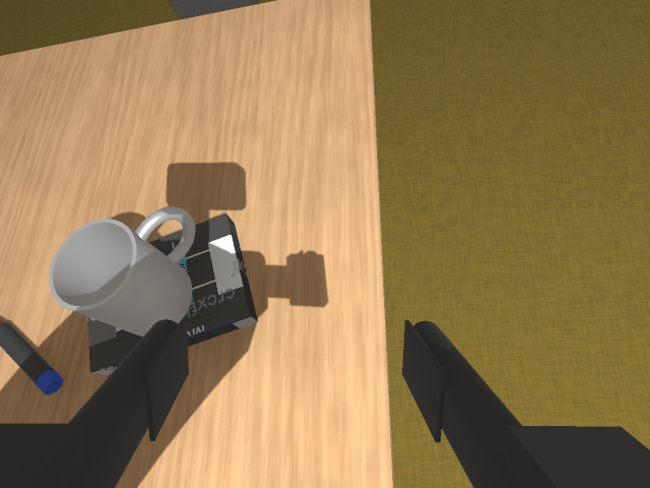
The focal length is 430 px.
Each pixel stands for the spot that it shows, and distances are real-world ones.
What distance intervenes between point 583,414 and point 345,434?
35.67 inches

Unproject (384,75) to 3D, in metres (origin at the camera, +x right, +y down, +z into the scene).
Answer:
(0.203, -0.578, 1.482)

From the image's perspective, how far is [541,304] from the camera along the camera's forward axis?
3.583 feet

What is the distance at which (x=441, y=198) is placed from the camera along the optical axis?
4.121ft

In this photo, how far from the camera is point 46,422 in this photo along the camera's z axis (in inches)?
13.81

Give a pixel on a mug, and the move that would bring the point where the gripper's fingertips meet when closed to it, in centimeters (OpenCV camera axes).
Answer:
[109,262], offset (-16.4, -2.0, 18.9)

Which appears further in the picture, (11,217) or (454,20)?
(454,20)

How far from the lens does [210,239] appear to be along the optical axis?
37.0cm

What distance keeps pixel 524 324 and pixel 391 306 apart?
32.1cm

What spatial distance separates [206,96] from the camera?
0.474 meters

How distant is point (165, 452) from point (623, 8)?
1.771m

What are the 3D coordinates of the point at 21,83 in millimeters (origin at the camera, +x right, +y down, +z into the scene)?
(-409, -216, 549)

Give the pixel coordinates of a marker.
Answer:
(23,355)

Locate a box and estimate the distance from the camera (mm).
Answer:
[209, 300], 346 mm

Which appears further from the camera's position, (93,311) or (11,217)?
(11,217)

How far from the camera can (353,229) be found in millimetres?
374

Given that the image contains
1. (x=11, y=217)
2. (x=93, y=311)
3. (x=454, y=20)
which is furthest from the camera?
(x=454, y=20)

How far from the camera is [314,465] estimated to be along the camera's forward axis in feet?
0.998

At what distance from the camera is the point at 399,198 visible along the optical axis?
4.198ft

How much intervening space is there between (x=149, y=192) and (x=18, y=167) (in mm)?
193
